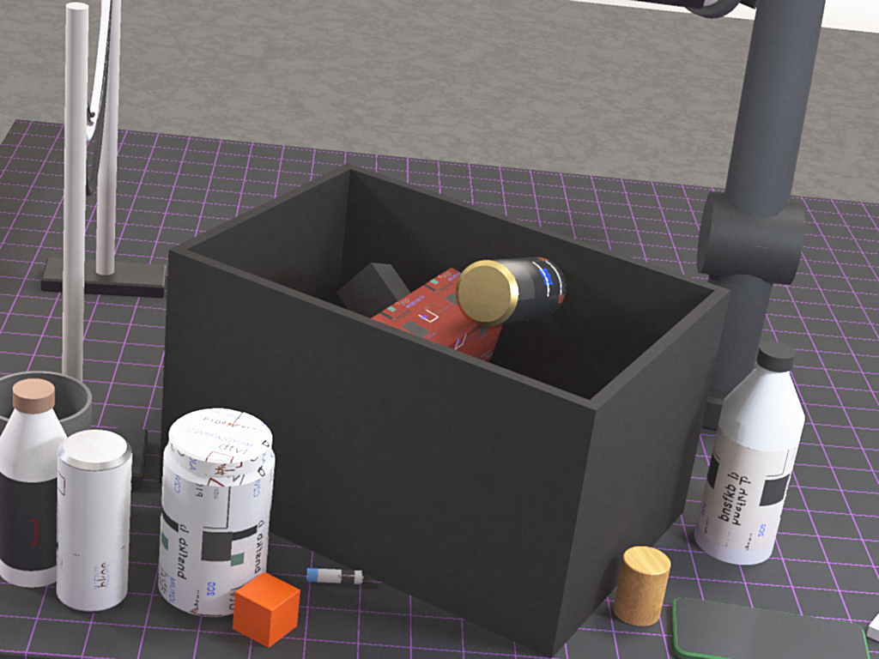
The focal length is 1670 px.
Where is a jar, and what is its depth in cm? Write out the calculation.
Position in the image: (215, 510)
Opposite edges: (212, 616), (221, 409)
Apparent size = sqrt((221 - 212)^2 + (616 - 409)^2) = 207 px
Actual size: about 15.7 cm
Depth = focal length * actual size / apparent size = 1670 * 15.7 / 207 = 126.7 cm
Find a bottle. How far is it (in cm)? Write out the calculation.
Position in the image: (752, 462)
Opposite edges: (728, 562), (779, 342)
Apparent size = sqrt((779 - 728)^2 + (562 - 342)^2) = 226 px
Actual size: about 19.6 cm
Depth = focal length * actual size / apparent size = 1670 * 19.6 / 226 = 144.8 cm
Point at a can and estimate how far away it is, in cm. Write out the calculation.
Position in the image: (93, 520)
Opposite edges: (93, 612), (95, 430)
Apparent size = sqrt((95 - 93)^2 + (612 - 430)^2) = 182 px
Actual size: about 14.0 cm
Depth = focal length * actual size / apparent size = 1670 * 14.0 / 182 = 128.5 cm
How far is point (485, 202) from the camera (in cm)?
206.3
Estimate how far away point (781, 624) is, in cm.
133.4
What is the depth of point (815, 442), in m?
1.620
